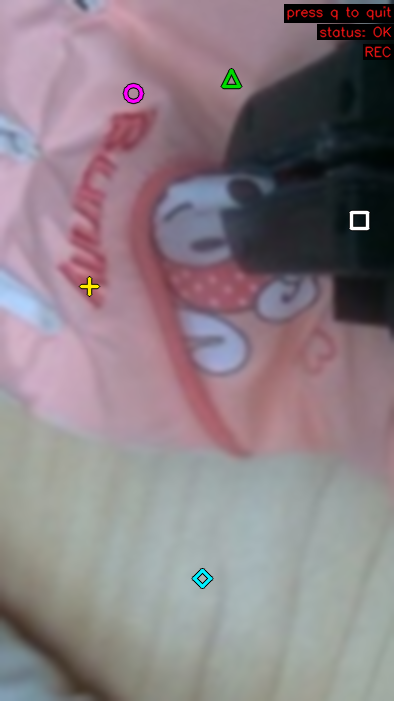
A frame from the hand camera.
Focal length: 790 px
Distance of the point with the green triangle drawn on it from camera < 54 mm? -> No
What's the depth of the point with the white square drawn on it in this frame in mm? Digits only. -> 76
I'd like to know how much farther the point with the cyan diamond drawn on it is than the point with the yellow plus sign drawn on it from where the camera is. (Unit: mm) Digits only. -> 38
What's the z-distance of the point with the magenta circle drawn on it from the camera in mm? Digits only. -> 119
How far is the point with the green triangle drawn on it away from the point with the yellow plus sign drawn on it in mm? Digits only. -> 39
